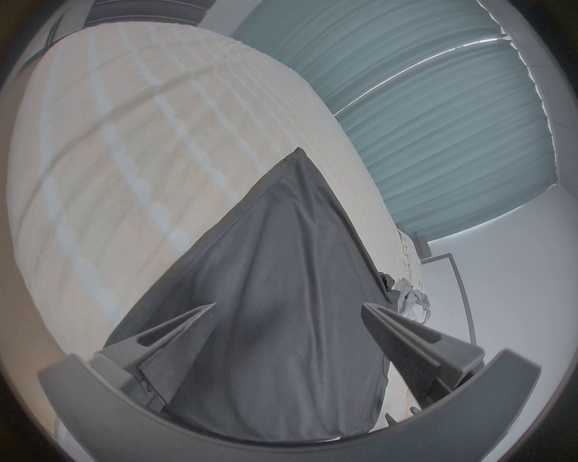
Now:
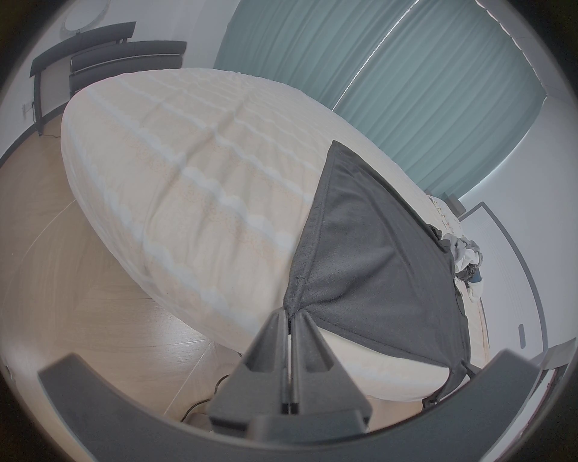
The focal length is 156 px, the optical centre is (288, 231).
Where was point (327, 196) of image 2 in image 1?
[210, 237]
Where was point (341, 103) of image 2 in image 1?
[346, 110]
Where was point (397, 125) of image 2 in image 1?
[394, 152]
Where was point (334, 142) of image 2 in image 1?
[299, 149]
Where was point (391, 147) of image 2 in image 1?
[380, 171]
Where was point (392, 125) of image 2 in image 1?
[388, 150]
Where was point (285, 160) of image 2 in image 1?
[180, 168]
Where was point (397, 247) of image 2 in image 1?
[312, 312]
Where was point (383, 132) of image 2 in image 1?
[378, 154]
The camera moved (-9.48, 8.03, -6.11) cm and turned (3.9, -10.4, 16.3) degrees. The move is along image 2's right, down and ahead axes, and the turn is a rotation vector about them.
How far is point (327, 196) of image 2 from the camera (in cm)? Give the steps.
Same point in image 1: (210, 237)
Lens distortion: small
With the camera's turn undone = (210, 237) rotated by (-3.9, 10.4, -16.3) degrees = (248, 263)
Disparity in x = 248 − 327 = -79 px
Pixels from centre = 248 − 288 = -40 px
Depth = (focal length × move right − pixels from centre × move ahead) ÷ disparity = (156 × (-9.48) − (-40) × (-6.11)) ÷ (-79) = (-1478.88 − 244.4) ÷ (-79) = -1723.28 ÷ (-79) = 21.8 cm
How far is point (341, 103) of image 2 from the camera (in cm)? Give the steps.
Same point in image 1: (346, 110)
Lens distortion: too large to triangulate
Depth by eye ≈ 121.3 cm
